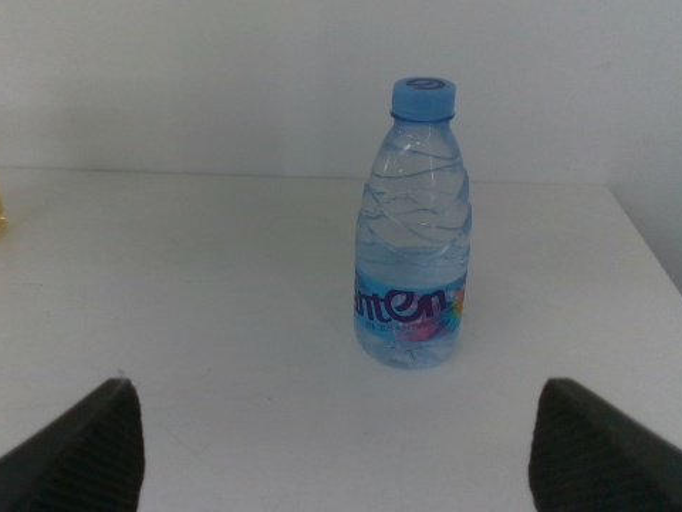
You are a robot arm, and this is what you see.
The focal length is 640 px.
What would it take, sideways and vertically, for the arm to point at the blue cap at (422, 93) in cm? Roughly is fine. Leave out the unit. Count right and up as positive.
[5, 4]

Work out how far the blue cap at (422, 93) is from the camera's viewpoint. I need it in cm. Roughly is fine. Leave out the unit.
31

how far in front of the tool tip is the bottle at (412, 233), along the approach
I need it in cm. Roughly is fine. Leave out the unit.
23

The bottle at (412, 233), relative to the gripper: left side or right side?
right

